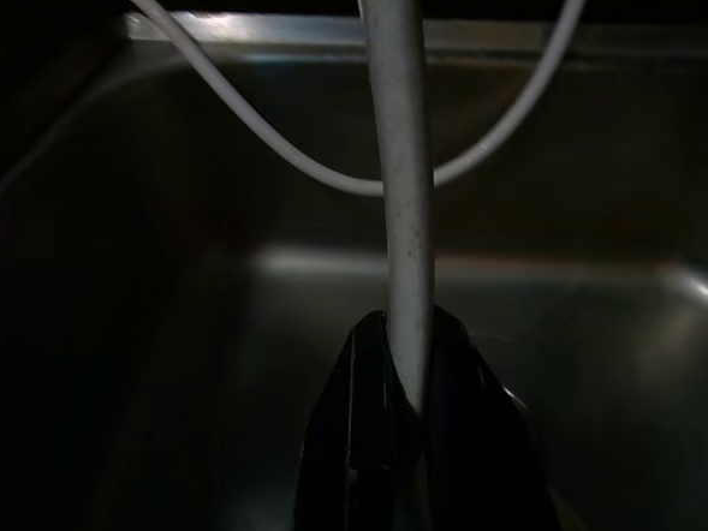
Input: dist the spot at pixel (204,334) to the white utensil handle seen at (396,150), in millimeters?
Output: ~323 millimeters
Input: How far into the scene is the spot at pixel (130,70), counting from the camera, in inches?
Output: It's roughly 11.6 inches from the lens.
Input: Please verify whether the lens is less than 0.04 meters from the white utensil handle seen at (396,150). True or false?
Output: False
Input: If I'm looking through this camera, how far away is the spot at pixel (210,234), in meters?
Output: It's about 0.376 meters away.
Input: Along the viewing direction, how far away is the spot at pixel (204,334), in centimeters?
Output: Looks like 37.1 centimeters.
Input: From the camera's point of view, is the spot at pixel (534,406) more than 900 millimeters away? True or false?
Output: False
